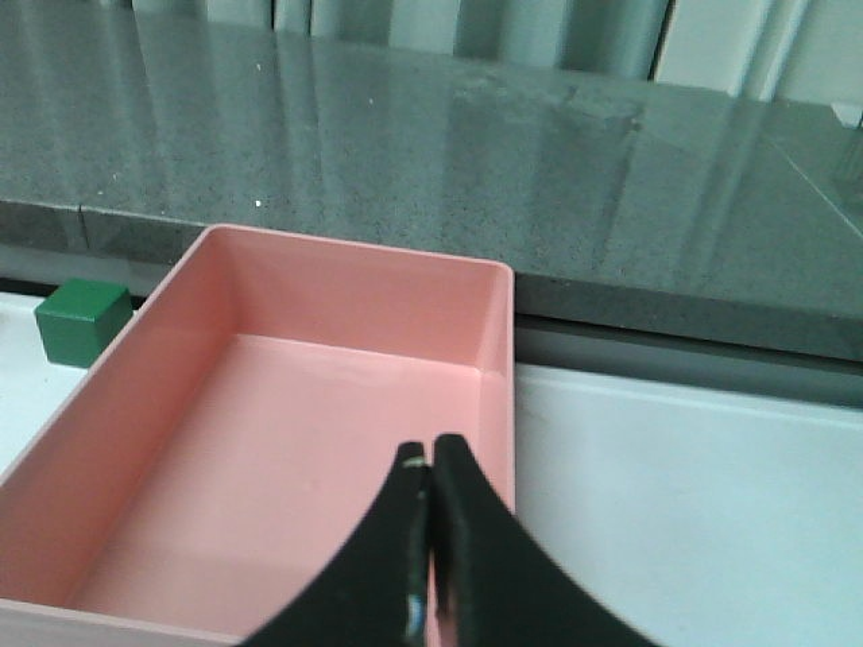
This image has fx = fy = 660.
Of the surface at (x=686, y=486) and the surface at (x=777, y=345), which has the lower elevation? the surface at (x=686, y=486)
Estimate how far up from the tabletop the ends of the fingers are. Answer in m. ~0.266 metres
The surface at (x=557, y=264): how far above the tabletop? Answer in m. ~0.094 metres
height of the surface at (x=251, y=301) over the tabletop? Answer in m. ~0.043 metres
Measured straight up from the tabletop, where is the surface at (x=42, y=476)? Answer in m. ~0.085 metres
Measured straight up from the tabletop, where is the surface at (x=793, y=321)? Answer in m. ~0.081 metres
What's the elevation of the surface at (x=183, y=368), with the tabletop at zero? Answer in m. ~0.038 metres
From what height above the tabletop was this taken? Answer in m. ~0.356 metres
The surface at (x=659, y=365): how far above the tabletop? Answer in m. ~0.016 metres
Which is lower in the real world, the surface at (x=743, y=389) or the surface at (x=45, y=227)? the surface at (x=743, y=389)
